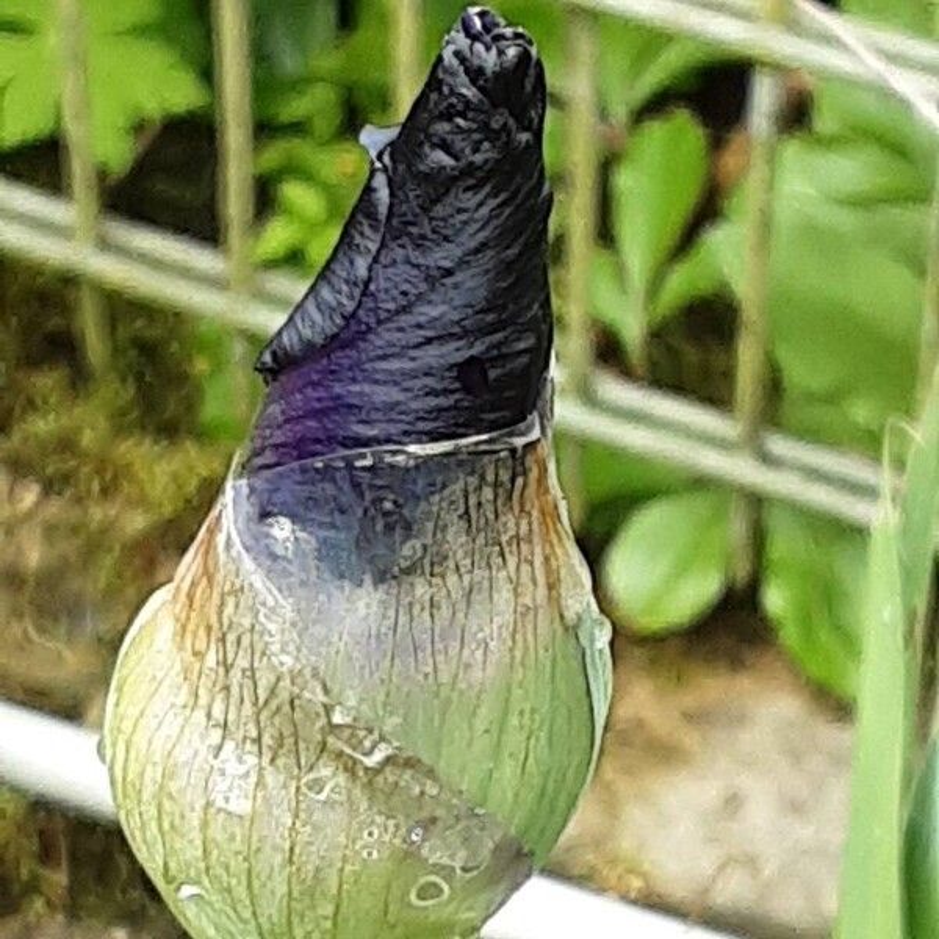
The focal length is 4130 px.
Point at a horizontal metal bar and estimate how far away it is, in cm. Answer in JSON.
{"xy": [714, 464], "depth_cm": 47.5}
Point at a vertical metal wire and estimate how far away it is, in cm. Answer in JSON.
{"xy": [579, 230], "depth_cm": 46.7}
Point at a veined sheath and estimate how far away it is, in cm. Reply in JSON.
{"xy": [360, 697], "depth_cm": 28.4}
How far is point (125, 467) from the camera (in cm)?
51.5
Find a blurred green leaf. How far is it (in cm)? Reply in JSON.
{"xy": [834, 312], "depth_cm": 47.5}
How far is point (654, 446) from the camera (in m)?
0.476
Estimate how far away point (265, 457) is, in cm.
28.7
